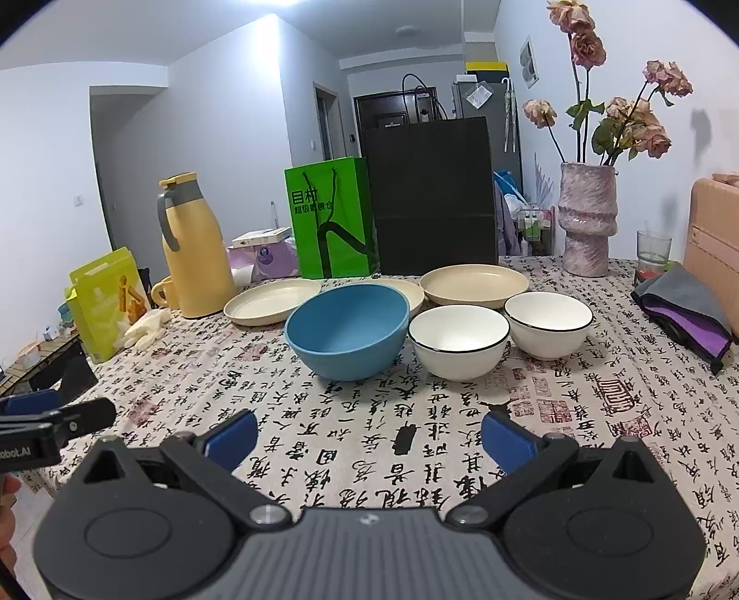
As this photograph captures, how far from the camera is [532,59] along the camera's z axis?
154.9cm

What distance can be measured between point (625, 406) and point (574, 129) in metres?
0.485

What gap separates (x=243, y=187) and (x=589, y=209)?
3077mm

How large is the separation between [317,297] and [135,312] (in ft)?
1.697

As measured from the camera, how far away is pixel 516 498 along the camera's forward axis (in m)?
0.057

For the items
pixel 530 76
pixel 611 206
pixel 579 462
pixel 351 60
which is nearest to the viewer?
pixel 579 462

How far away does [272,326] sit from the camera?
0.592 metres

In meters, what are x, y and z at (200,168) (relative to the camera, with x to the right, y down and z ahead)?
(-1.713, -1.660, 2.864)

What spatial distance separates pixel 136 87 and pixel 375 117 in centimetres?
332.0

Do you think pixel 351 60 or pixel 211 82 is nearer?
pixel 211 82

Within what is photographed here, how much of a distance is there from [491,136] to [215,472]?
3.362 meters

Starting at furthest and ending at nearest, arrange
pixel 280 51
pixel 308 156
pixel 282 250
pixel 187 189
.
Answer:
pixel 308 156
pixel 280 51
pixel 282 250
pixel 187 189

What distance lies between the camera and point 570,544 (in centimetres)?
4.0

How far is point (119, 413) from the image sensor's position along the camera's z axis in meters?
0.392

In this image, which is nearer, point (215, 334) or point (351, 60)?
point (215, 334)

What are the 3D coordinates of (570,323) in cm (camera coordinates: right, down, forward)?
(25.8, -1.2, 39.1)

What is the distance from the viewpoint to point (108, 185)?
3123 millimetres

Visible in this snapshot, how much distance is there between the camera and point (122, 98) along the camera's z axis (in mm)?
2530

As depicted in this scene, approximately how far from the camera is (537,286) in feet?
1.984

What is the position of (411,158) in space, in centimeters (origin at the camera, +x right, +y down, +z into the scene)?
(8.2, -35.3, 62.8)

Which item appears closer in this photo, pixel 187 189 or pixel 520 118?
pixel 187 189

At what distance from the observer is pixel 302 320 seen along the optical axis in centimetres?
43.8

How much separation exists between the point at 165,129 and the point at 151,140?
0.829 feet
